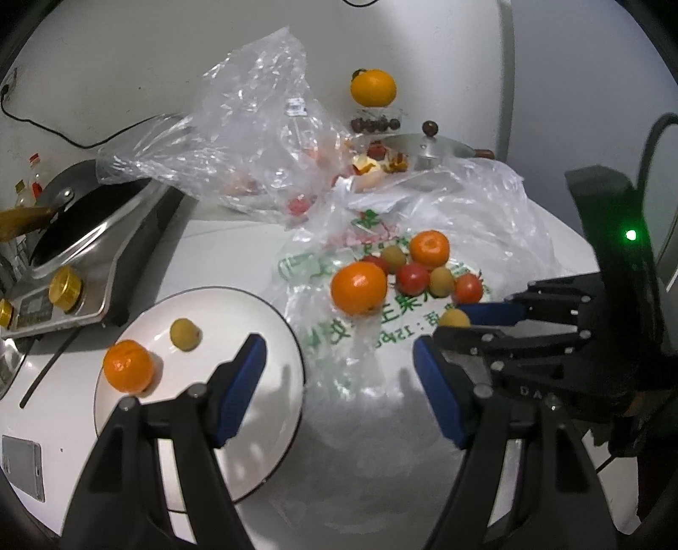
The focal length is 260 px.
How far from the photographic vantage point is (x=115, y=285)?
0.191m

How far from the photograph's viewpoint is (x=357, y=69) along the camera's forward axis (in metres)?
0.486

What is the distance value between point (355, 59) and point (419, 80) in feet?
0.632

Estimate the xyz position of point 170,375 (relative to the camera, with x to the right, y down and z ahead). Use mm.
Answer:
(-134, 82, 165)

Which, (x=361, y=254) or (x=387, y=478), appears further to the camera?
(x=361, y=254)

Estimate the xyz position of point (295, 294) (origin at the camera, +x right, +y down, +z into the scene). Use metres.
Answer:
(-0.035, 0.018, 0.219)

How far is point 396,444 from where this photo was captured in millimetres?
130

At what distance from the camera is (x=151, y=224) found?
280mm

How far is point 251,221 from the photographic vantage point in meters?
0.352

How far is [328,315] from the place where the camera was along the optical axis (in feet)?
0.695

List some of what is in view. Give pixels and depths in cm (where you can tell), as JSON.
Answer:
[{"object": "dark pan", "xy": [86, 214]}, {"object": "pot lid", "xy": [428, 148], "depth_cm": 36.3}, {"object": "white plate", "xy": [263, 322], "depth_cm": 18.4}, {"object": "crumpled clear bag", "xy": [254, 140]}, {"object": "orange", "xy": [373, 87], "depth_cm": 42.0}]

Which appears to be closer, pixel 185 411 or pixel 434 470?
pixel 185 411

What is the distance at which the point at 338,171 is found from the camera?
35.1 cm

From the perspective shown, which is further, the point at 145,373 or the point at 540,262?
the point at 540,262

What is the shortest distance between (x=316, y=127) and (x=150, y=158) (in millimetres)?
259

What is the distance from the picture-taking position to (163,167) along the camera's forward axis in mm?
294

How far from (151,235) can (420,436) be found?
1.245 feet

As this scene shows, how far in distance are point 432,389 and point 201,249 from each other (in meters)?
0.319
